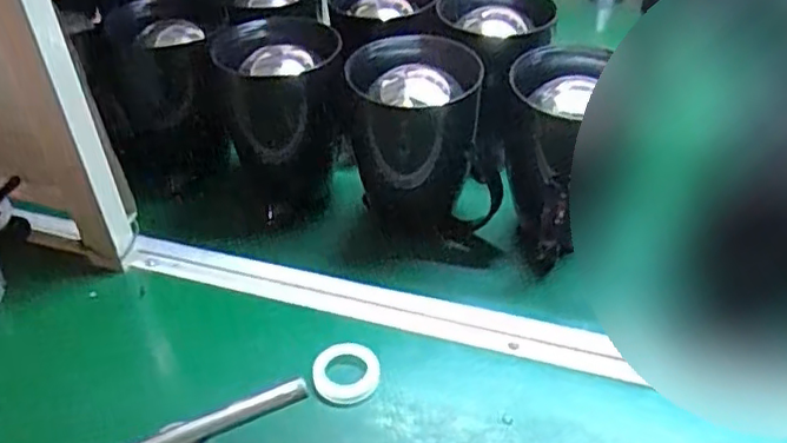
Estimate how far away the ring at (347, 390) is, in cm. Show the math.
Endpoints: (311, 373), (380, 373)
Real size ≈ 6.1 cm
Apparent size = 380 - 311 = 69 px
Focal length ≈ 720 px
Depth = focal length * real size / apparent size = 720 * 6.1 / 69 = 63.7 cm
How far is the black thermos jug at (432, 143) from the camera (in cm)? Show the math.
Endpoints: (415, 34), (449, 247)
Real size ≈ 22.3 cm
Apparent size = sqrt((449 - 415)^2 + (247 - 34)^2) = 216 px
Depth = focal length * real size / apparent size = 720 * 22.3 / 216 = 74.3 cm
